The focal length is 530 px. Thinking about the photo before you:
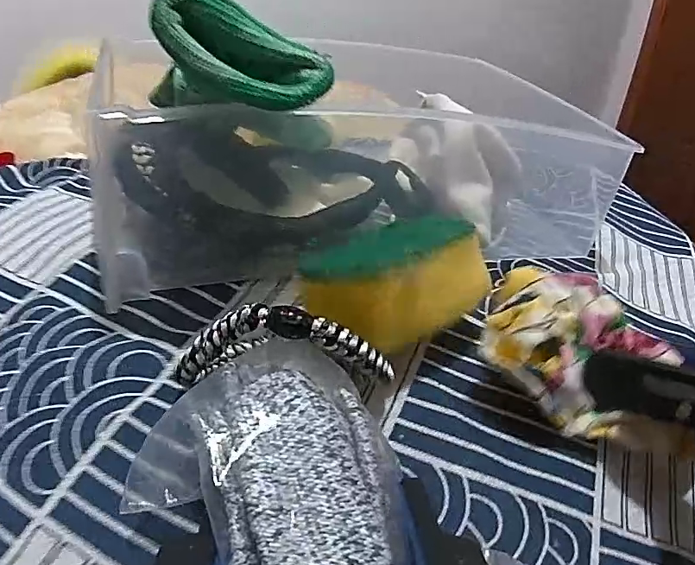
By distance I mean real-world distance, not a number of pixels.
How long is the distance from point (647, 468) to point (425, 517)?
113 millimetres

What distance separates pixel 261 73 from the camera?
154mm

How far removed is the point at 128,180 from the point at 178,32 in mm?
52

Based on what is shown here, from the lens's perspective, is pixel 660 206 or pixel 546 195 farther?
pixel 660 206

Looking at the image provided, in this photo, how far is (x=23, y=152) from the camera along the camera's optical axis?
0.540 m

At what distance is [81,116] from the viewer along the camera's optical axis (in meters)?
0.624

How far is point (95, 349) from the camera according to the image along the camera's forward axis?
17.0 centimetres

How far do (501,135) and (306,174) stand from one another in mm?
82

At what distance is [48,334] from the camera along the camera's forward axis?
17.2 centimetres

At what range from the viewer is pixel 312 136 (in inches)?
7.02

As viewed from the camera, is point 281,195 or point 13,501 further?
point 281,195

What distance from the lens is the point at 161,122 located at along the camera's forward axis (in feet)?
0.502

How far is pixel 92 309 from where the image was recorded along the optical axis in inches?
7.35

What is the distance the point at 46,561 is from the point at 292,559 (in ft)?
0.245

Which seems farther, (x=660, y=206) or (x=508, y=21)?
(x=660, y=206)

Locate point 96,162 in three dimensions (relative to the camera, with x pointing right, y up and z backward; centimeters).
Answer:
(-7.9, 4.0, -15.3)

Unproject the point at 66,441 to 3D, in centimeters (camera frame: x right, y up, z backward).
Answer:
(-8.4, -4.6, -13.8)

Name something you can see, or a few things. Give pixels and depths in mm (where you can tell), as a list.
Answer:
- clear plastic bin [538, 183]
- white cloth [458, 157]: 207 mm
- clear plastic bag [300, 494]
- black-and-white braided band [286, 330]
- yellow-green sponge [395, 274]: 164 mm
